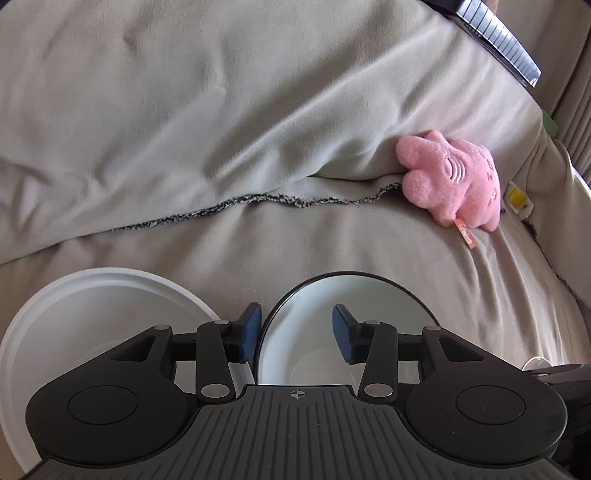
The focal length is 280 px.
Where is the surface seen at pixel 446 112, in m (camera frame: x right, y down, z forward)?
(0.229, -0.203, 0.346)

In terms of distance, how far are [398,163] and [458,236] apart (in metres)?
0.140

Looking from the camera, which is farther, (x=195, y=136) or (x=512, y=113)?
(x=512, y=113)

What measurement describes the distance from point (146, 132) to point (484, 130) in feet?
1.790

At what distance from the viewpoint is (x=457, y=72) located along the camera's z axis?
0.967ft

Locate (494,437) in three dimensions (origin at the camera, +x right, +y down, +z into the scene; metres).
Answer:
(0.043, 0.042, 0.036)

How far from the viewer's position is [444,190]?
33.6 centimetres

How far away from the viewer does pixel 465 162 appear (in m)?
0.337

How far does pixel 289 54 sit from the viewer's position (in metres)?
0.215

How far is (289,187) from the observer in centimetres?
32.3

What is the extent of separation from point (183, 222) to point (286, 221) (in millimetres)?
108

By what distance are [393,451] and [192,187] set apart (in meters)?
0.278

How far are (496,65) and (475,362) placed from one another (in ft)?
1.673

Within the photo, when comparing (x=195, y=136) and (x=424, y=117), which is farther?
(x=424, y=117)

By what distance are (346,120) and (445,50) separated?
0.623ft

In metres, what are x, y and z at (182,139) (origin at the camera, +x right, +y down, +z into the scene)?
(-0.112, -0.102, 0.240)

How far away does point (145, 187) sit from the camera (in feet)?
0.818

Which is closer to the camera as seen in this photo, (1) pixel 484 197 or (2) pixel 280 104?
(2) pixel 280 104

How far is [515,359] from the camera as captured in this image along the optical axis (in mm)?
258

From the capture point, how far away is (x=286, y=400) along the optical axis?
58 millimetres

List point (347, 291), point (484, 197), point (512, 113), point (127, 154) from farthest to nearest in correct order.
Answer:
point (512, 113)
point (484, 197)
point (127, 154)
point (347, 291)

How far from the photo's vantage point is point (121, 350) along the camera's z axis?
0.071 m

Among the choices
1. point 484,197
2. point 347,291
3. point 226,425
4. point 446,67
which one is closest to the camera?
point 226,425
